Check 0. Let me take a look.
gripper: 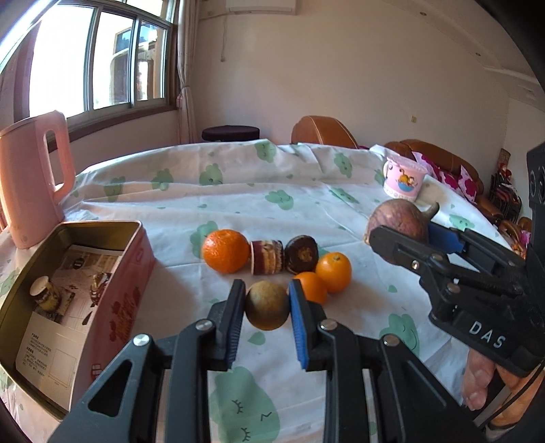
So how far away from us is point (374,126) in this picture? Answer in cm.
Approximately 211.0 cm.
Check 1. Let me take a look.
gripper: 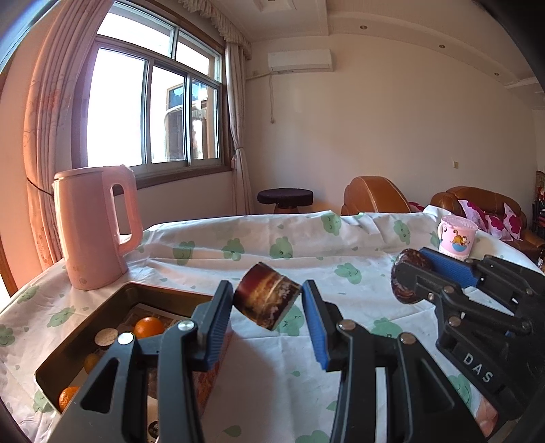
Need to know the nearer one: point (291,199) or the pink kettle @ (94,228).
The pink kettle @ (94,228).
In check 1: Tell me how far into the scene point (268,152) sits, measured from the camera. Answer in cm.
Approximately 246.7 cm.
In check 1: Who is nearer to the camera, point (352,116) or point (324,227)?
Point (324,227).
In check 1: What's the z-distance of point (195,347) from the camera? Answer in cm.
Approximately 6.8 cm.
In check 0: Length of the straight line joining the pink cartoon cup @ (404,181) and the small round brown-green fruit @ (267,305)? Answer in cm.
Approximately 41.8 cm.
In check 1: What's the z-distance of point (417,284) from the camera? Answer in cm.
Approximately 10.6 cm.
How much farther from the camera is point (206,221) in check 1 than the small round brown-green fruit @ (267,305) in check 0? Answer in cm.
32.4 cm.
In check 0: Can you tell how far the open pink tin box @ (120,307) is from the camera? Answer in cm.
Approximately 12.6 cm.
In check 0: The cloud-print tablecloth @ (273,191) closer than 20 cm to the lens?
Nope.
